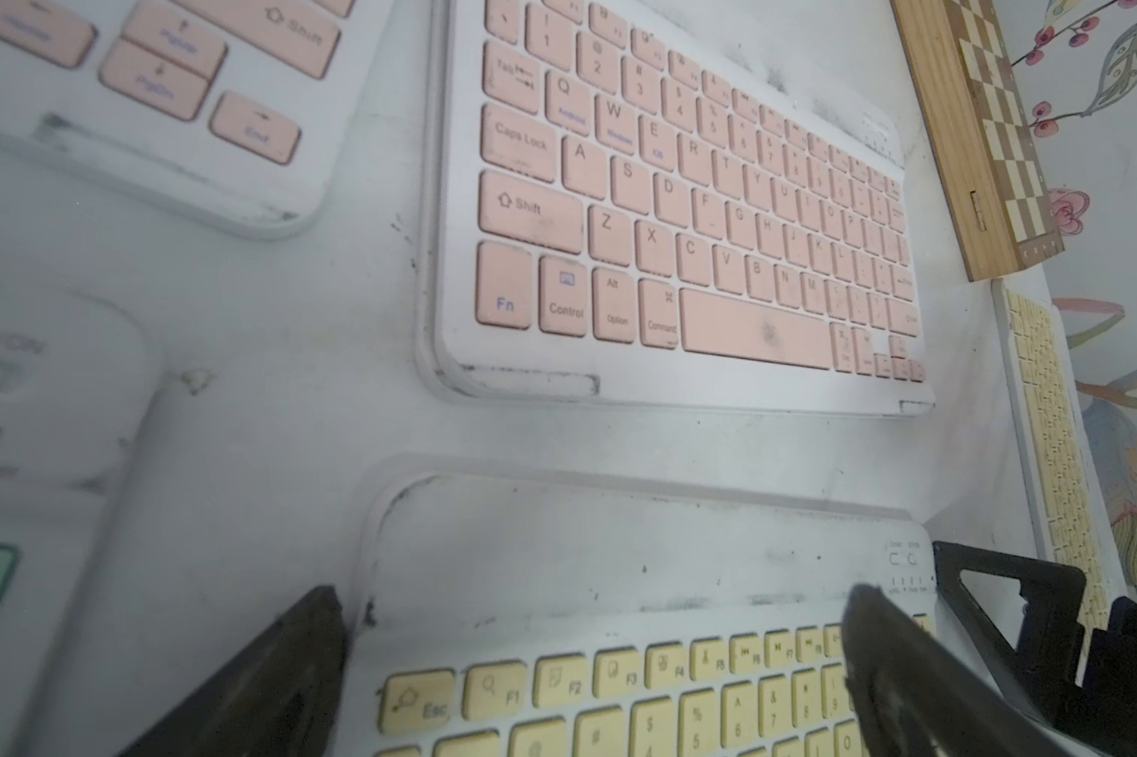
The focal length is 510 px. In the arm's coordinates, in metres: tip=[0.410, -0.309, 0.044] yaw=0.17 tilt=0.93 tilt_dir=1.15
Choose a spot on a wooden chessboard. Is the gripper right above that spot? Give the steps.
Wooden chessboard: pixel (1008, 235)
Where the gripper would land: (535, 595)
Gap right in the picture ~ 0.318 m
Gap up in the picture ~ 0.161 m
Picture right, in the arm's axes = (cos(yaw), sin(yaw)) = (cos(0.17), sin(0.17)) = (0.986, 0.169)
Picture up, in the arm's axes = (-sin(yaw), cos(yaw)) = (-0.169, 0.986)
Move = gap right * picture right + gap up * picture up = 0.318 * (0.986, 0.169) + 0.161 * (-0.169, 0.986) = (0.286, 0.212) m
Goal = tip + move = (0.410, -0.309) + (0.286, 0.212) = (0.696, -0.097) m
Length of the move = sqrt(0.286**2 + 0.212**2) = 0.356 m
Lined up (within 0.02 m)? 0.356 >= 0.02, so no
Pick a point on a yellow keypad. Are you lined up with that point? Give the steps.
Yellow keypad: pixel (414, 694)
Where the gripper would land: (535, 595)
Gap right in the picture ~ -0.026 m
Gap up in the picture ~ -0.013 m
Picture right, in the arm's axes = (cos(yaw), sin(yaw)) = (cos(0.17), sin(0.17)) = (0.986, 0.169)
Picture up, in the arm's axes = (-sin(yaw), cos(yaw)) = (-0.169, 0.986)
Move = gap right * picture right + gap up * picture up = -0.026 * (0.986, 0.169) + (-0.013) * (-0.169, 0.986) = (-0.023, -0.017) m
Goal = tip + move = (0.410, -0.309) + (-0.023, -0.017) = (0.387, -0.326) m
Length of the move = sqrt((-0.023)**2 + (-0.017)**2) = 0.029 m
Lined up (within 0.02 m)? 0.029 >= 0.02, so no
